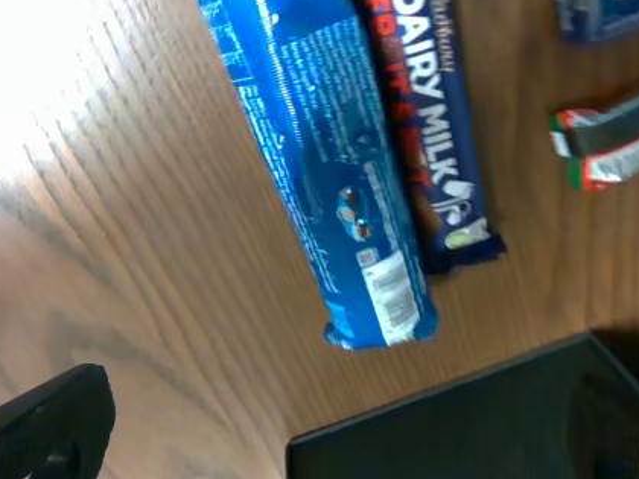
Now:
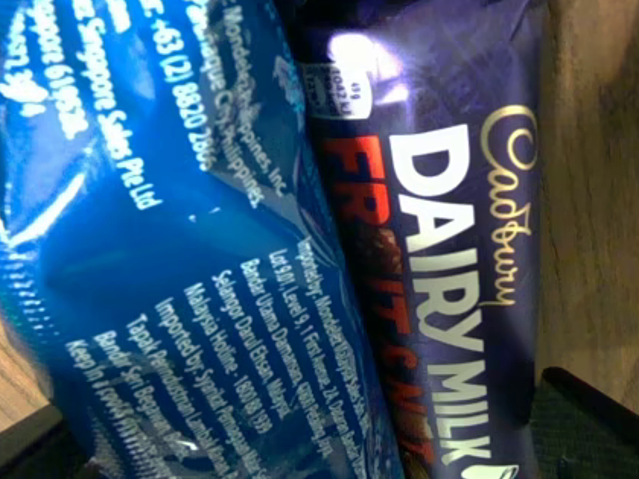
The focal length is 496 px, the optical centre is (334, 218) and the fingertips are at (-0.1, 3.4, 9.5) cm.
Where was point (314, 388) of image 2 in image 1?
[360, 88]
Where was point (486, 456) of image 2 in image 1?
[455, 174]
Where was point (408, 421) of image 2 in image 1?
[412, 157]
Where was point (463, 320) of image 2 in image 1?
[431, 79]
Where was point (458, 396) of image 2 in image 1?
[434, 128]
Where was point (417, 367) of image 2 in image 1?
[414, 114]
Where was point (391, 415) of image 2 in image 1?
[402, 158]
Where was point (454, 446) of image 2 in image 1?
[437, 167]
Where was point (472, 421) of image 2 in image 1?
[444, 147]
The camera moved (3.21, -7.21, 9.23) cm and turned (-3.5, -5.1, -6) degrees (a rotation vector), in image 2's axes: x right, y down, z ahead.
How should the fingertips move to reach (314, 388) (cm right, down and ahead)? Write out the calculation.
In image 1: (360, 88)
Lens distortion: small
With the camera's turn undone = (360, 88) rotated by (3.5, 5.1, 6) degrees = (421, 60)
Parallax in y = 60 − 388 = -328 px
Pixels from centre = 60 − 218 = -158 px
Depth = (focal length × move down − pixels from centre × move ahead) ÷ parallax = (496 × (-7.21) − (-158) × 9.23) ÷ (-328) = (-3576.16 − (-1458.34)) ÷ (-328) = -2117.82 ÷ (-328) = 6.5 cm
Right of the camera = (x − centre x) × depth ÷ focal length = (314 − 334) × 6.5 ÷ 496 = -0.3 cm
Down from the camera = (y − centre y) × depth ÷ focal length = (388 − 218) × 6.5 ÷ 496 = 2.2 cm
From the fingertips = (right, down, depth) − fingertips = (-0.3, 2.2, 6.5) − (-0.1, 3.4, 9.5) = (-0.2, -1.2, -3.0) cm
Between the fingers? no
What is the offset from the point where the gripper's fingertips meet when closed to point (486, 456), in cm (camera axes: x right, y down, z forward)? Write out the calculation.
In image 1: (455, 174)
Lens distortion: small
With the camera's turn undone = (455, 174) rotated by (3.5, 5.1, 6) degrees = (510, 157)
Parallax in y = 157 − 456 = -299 px
Pixels from centre = 157 − 218 = -61 px
Depth = (focal length × move down − pixels from centre × move ahead) ÷ parallax = (496 × (-7.21) − (-61) × 9.23) ÷ (-299) = (-3576.16 − (-563.03)) ÷ (-299) = -3013.13 ÷ (-299) = 10.1 cm
Right of the camera = (x − centre x) × depth ÷ focal length = (486 − 334) × 10.1 ÷ 496 = 3.1 cm
Down from the camera = (y − centre y) × depth ÷ focal length = (456 − 218) × 10.1 ÷ 496 = 4.8 cm
From the fingertips = (right, down, depth) − fingertips = (3.1, 4.8, 10.1) − (-0.1, 3.4, 9.5) = (3.2, 1.4, 0.6) cm
Between the fingers? maybe
